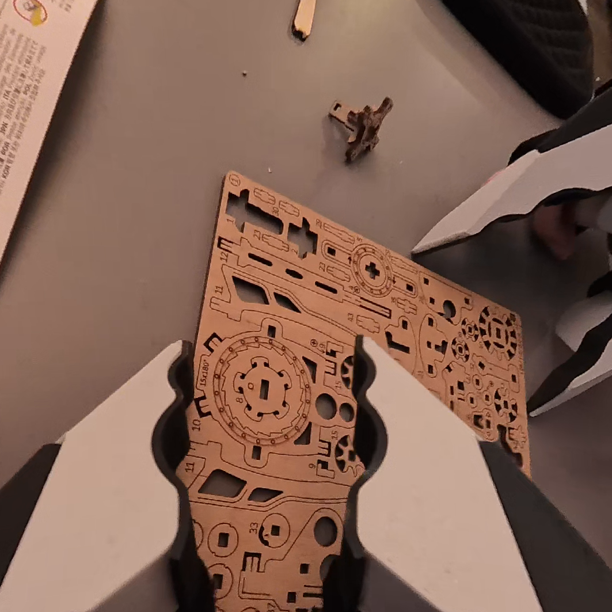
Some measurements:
Q: How much extra distance from the camera does pixel (x=541, y=405) have compared with pixel (x=192, y=462)? [cm]
A: My estimate is 10.1 cm.
Q: depth from camera for pixel (x=557, y=336)
[cm]
A: Roughly 29.1 cm from the viewpoint.
Q: camera to pixel (x=608, y=313) longer than camera to pixel (x=232, y=328)?
A: yes
Q: How far into the scene is pixel (x=448, y=320), counting from the camera? [cm]
A: Around 23.5 cm.
Q: For this image, determine the depth of pixel (x=135, y=154). [cm]
A: Approximately 17.1 cm.
